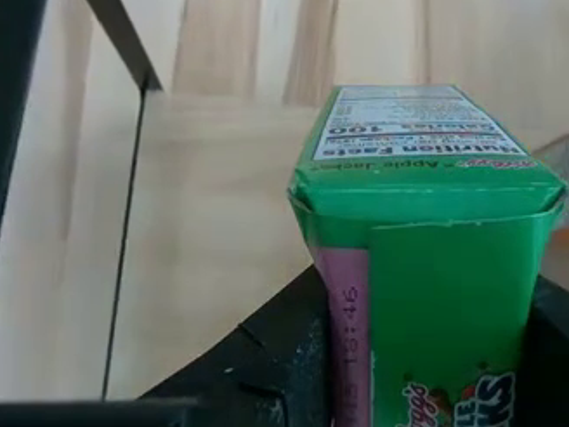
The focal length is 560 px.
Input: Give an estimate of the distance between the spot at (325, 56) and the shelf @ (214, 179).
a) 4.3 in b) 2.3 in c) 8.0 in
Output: a
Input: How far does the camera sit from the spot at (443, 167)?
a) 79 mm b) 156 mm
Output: a
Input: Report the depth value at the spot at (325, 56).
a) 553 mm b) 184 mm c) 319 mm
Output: c
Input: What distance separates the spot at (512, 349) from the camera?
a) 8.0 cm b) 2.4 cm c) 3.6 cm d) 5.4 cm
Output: a
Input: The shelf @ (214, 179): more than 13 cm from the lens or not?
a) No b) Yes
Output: b
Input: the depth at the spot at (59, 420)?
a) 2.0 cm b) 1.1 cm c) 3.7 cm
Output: c
